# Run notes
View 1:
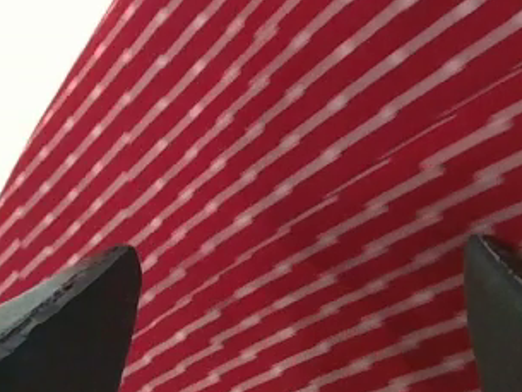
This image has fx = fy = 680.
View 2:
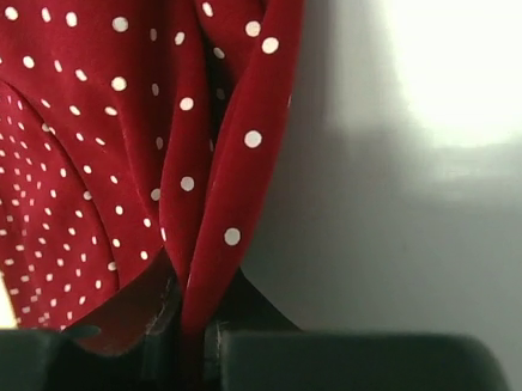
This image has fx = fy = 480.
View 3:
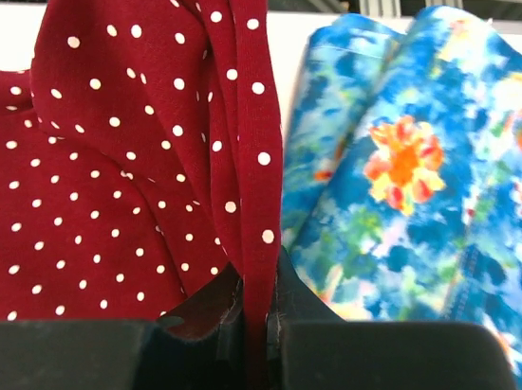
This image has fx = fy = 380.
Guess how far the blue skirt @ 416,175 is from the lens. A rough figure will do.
Around 7 inches
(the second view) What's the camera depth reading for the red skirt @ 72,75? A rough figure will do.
Around 6 inches
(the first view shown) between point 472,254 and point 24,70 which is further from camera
Point 24,70
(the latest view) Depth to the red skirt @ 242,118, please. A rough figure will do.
Around 4 inches
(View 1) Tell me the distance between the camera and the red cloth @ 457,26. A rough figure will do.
Around 5 inches
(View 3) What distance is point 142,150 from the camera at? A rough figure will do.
Around 7 inches
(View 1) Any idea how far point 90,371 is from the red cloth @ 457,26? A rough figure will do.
Around 4 inches
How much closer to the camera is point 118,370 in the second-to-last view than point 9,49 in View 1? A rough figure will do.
8 inches
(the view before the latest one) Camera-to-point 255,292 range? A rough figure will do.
Around 4 inches
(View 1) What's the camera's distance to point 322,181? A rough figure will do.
Around 6 inches
